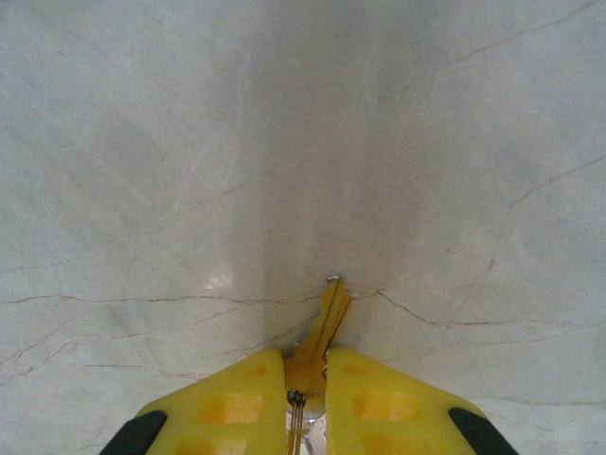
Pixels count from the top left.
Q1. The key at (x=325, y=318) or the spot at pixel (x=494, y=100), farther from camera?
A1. key at (x=325, y=318)

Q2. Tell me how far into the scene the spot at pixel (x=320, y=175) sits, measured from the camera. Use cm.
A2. 7.1

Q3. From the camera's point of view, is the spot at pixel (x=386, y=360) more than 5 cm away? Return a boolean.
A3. true

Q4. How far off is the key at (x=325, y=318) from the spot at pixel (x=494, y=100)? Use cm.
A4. 5.5

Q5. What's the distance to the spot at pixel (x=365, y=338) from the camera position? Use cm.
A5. 8.8

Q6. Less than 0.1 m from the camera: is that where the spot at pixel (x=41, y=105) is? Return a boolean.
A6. true

